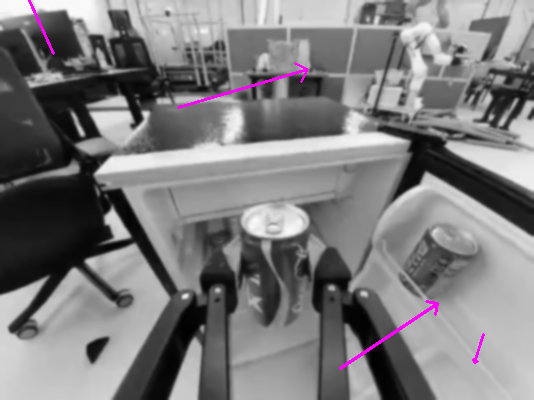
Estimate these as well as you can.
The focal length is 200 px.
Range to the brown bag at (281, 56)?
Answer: 2.16 meters
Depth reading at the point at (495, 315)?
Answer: 0.21 meters
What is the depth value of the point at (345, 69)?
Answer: 2.74 meters
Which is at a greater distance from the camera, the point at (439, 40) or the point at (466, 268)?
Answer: The point at (439, 40)
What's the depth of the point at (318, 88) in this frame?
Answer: 2.61 meters
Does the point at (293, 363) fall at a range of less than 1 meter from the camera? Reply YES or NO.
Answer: YES
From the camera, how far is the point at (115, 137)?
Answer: 2.63 meters
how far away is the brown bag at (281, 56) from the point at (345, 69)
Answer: 1.12 meters
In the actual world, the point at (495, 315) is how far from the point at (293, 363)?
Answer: 0.71 meters
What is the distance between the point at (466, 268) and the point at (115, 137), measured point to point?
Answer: 3.51 meters
